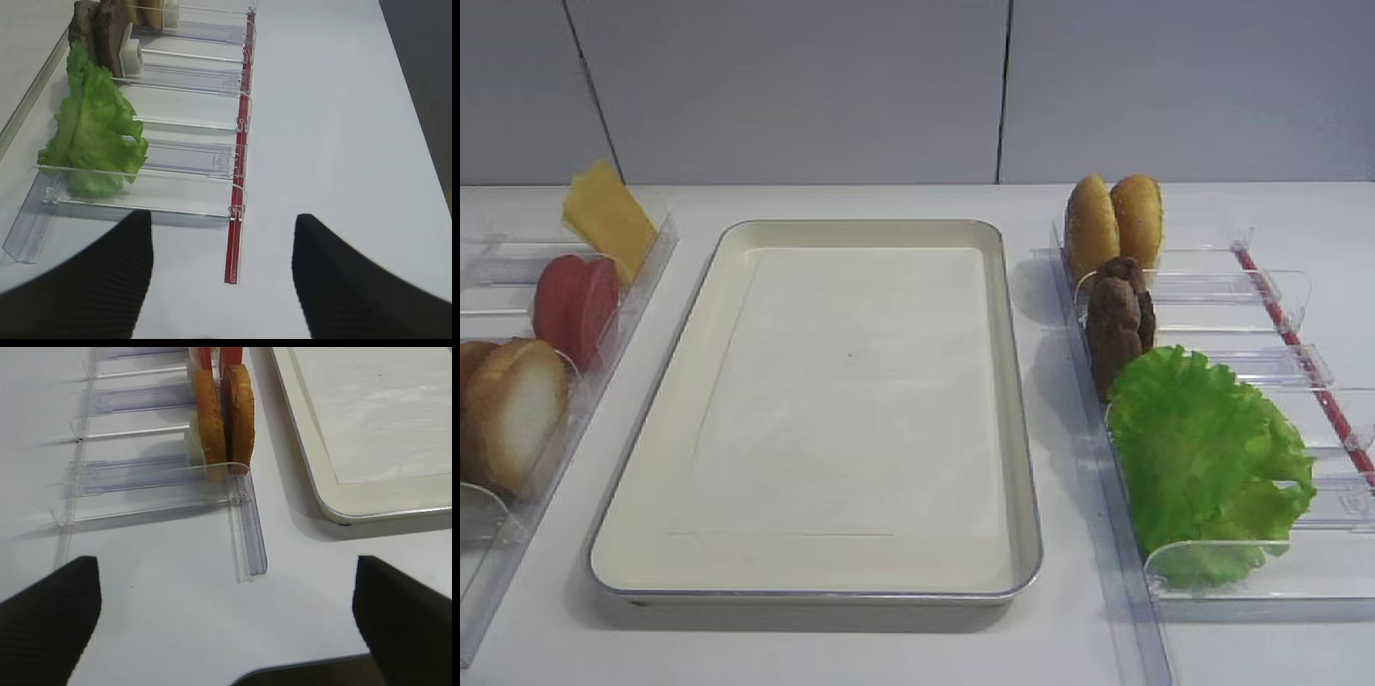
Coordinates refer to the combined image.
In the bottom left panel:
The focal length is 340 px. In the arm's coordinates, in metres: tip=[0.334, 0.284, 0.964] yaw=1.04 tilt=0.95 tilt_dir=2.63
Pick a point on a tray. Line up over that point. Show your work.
Tray: pixel (367, 502)
Spot straight below the gripper: (234, 659)
Offset right in the picture: about 0.129 m
Offset up in the picture: about 0.132 m
Picture right, in the arm's axes = (cos(yaw), sin(yaw)) = (cos(1.04), sin(1.04)) = (0.506, 0.862)
Picture up, in the arm's axes = (-sin(yaw), cos(yaw)) = (-0.862, 0.506)
Move = offset right * picture right + offset up * picture up = 0.129 * (0.506, 0.862) + 0.132 * (-0.862, 0.506) = (-0.049, 0.178) m
Target = tip + move = (0.334, 0.284) + (-0.049, 0.178) = (0.285, 0.462) m
Distance to move = sqrt((-0.049)^2 + 0.178^2) = 0.185 m
Lined up before moving (within 0.02 m)? 0.185 >= 0.02, so no
